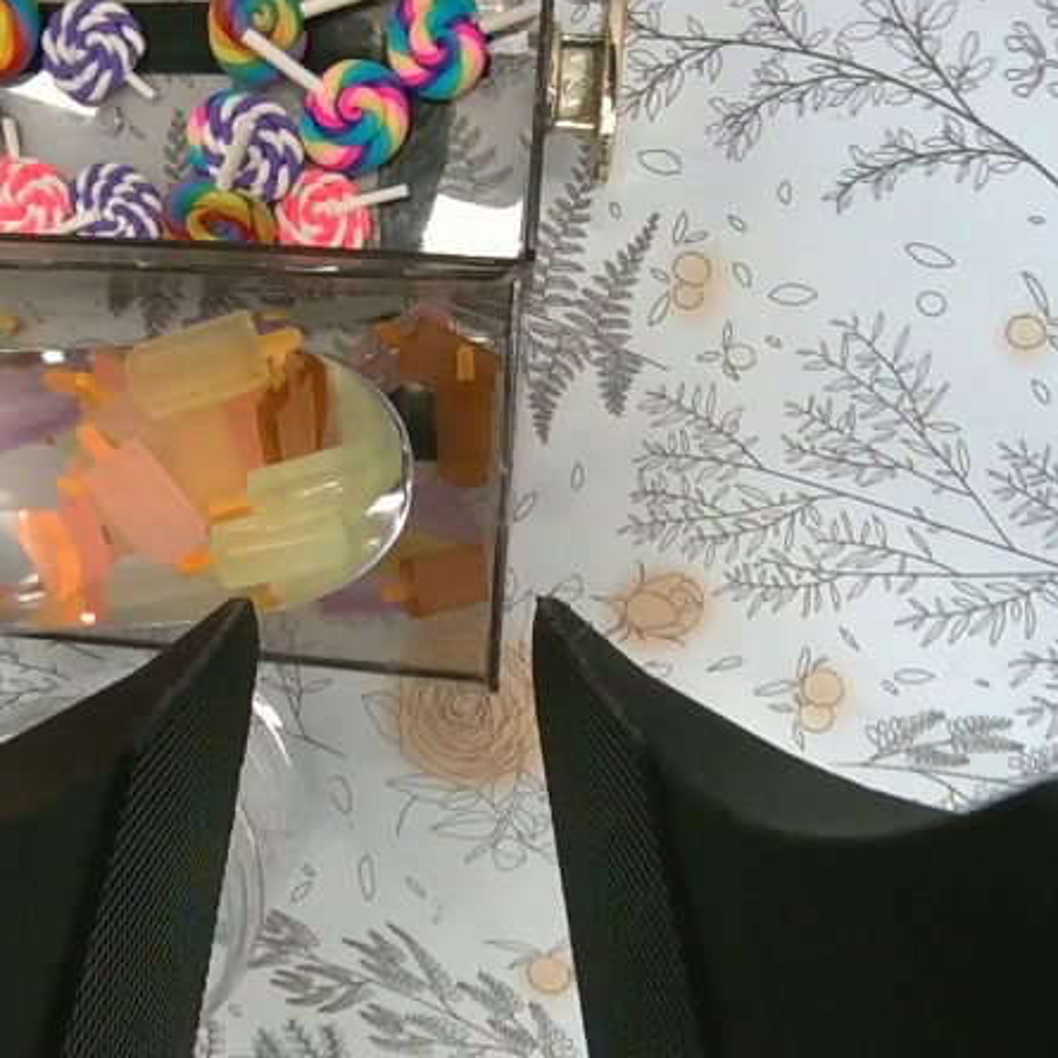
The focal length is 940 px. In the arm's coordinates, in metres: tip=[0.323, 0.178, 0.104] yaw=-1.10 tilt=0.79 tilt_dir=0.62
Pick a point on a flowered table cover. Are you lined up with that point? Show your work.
Flowered table cover: at (840, 462)
Going straight down, the gripper lands at: (445, 546)
Offset right in the image ≈ 0.095 m
Offset up in the image ≈ 0.021 m
Image right, in the arm's axes = (cos(yaw), sin(yaw)) = (cos(-1.10), sin(-1.10)) = (0.454, -0.891)
Image up, in the arm's axes = (-sin(yaw), cos(yaw)) = (0.891, 0.454)
Move = offset right × image right + offset up × image up = 0.095 × (0.454, -0.891) + 0.021 × (0.891, 0.454) = (0.062, -0.075) m
New position = tip + move = (0.323, 0.178) + (0.062, -0.075) = (0.385, 0.103) m
Distance to move = √(0.062² + (-0.075)²) = 0.097 m
Lined up (within 0.02 m)? 0.097 ≥ 0.02, so no
